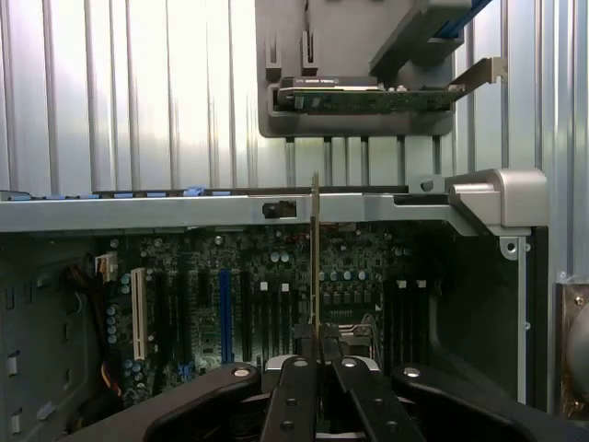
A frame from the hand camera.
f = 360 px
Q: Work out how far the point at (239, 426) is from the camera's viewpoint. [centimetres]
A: It's about 9.7 cm away.
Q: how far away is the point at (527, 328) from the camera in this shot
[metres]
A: Estimated at 0.227 m.
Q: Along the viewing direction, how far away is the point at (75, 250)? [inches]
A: Close to 12.1 in.
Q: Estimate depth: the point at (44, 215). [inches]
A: I'd say 7.9 in.
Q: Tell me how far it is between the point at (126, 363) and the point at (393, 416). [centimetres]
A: approx 33.8 cm
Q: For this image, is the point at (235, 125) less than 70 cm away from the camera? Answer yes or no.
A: Yes.
